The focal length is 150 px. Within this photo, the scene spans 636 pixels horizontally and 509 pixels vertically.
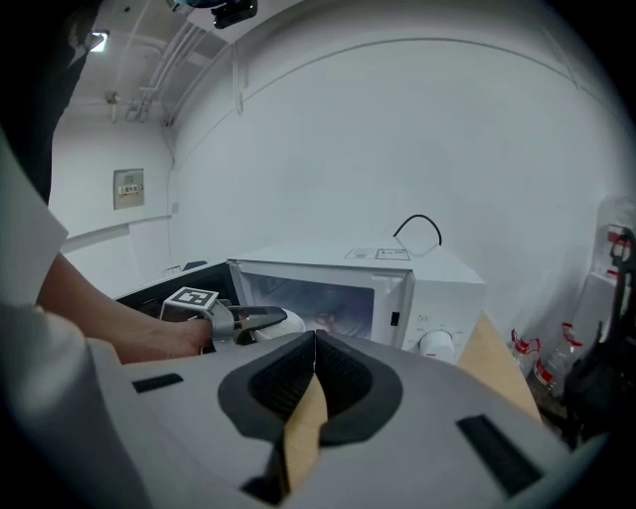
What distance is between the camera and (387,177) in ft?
1.869

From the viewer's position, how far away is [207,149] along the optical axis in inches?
40.34

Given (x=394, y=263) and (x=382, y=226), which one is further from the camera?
(x=382, y=226)

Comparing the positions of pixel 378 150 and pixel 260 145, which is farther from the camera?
pixel 260 145

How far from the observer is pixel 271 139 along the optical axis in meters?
0.747

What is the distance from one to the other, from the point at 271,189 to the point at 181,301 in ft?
2.645

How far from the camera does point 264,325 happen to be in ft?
0.711

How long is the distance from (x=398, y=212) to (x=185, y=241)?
223.0cm

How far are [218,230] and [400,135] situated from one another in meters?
1.403

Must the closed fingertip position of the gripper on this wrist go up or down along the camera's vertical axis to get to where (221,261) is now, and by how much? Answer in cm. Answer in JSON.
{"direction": "up", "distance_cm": 3.8}

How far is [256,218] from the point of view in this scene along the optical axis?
920 millimetres

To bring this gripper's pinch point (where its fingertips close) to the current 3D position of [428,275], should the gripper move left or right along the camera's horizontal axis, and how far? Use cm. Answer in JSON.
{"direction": "right", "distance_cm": 11.6}

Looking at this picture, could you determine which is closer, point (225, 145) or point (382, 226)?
point (382, 226)

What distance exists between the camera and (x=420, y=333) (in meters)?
0.132

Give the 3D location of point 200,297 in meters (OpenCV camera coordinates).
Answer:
(-0.173, 0.063, 0.183)

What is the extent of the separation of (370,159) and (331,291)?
0.583 meters

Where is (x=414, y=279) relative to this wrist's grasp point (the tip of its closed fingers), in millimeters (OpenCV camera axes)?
(99, -29, 21)

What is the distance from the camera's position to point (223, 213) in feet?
3.485

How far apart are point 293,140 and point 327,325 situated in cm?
88.3

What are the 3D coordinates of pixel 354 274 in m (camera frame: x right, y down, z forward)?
(0.046, 0.025, 0.184)

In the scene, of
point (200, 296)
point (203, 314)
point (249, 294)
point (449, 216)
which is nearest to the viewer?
point (203, 314)

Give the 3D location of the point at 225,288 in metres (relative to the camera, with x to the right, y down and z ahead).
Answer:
(-0.196, 0.072, 0.284)

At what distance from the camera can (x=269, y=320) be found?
223 mm

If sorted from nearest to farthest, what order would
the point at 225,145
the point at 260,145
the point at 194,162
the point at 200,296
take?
1. the point at 200,296
2. the point at 260,145
3. the point at 225,145
4. the point at 194,162

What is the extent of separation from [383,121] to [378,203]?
15.05 inches

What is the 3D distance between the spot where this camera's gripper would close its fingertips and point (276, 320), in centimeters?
14.9

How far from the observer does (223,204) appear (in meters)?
1.042
